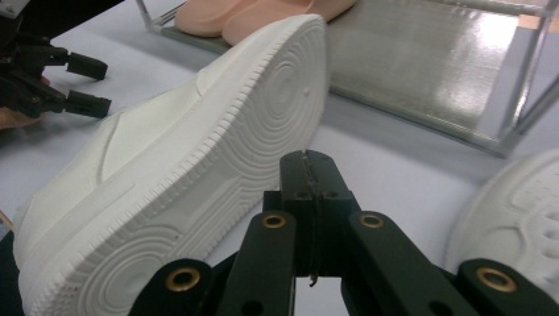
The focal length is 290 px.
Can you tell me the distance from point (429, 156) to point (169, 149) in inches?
8.49

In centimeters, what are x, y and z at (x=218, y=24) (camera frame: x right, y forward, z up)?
(-8.2, 38.6, 18.1)

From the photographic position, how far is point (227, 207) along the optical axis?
207 mm

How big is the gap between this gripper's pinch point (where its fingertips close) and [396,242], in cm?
5.4

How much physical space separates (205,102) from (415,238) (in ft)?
0.591

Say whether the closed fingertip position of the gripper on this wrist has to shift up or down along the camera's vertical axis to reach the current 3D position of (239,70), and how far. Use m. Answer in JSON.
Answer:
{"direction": "up", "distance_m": 0.064}

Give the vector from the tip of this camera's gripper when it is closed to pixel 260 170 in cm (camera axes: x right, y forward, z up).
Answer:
(-2.3, 10.8, -0.3)

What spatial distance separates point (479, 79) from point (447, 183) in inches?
5.72

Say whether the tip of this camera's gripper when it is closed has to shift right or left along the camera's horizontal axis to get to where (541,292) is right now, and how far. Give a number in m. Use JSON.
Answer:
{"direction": "right", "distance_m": 0.038}

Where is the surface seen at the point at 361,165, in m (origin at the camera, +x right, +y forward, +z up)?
(0.074, 0.255, -0.007)

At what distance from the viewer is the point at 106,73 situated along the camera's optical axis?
1.226 feet

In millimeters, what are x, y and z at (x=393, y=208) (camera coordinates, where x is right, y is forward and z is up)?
(91, 228, -41)

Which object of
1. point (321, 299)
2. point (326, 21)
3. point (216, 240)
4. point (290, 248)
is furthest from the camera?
point (326, 21)

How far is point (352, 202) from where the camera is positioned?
79mm

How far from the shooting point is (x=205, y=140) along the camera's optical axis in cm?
17.3

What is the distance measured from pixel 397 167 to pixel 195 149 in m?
0.173

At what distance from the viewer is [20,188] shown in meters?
0.274

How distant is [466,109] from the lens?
0.279m

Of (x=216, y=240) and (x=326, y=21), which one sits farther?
(x=326, y=21)

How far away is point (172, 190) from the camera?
0.523 feet

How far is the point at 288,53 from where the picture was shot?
0.197 m

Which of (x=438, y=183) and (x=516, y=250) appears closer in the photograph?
(x=516, y=250)

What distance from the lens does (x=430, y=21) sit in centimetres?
37.8

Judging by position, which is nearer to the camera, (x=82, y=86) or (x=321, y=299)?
(x=321, y=299)

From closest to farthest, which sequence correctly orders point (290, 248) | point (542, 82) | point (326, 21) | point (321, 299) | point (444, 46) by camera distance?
point (290, 248) < point (321, 299) < point (542, 82) < point (444, 46) < point (326, 21)

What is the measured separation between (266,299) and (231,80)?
15.8cm

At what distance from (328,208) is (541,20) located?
1.503 feet
